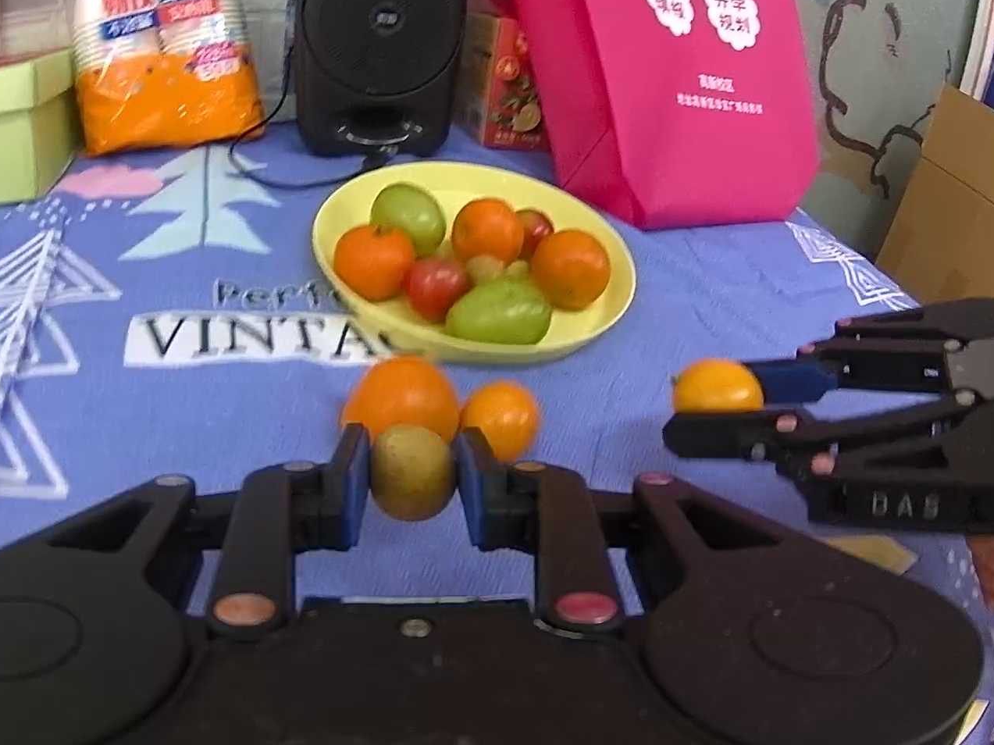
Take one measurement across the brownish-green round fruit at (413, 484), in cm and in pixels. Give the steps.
True size ~ 2.5 cm
Edges: (413, 425), (413, 521)
Apparent size = 521 - 425 = 96 px
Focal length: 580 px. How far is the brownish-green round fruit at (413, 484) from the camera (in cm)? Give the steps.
Distance from the camera = focal length * true size / apparent size = 580 * 2.5 / 96 = 15.1 cm
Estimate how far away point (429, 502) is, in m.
0.142
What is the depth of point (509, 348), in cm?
26.0
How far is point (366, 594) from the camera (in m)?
0.167
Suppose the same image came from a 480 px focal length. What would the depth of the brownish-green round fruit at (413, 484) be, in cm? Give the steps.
Distance from the camera = focal length * true size / apparent size = 480 * 2.5 / 96 = 12.5 cm
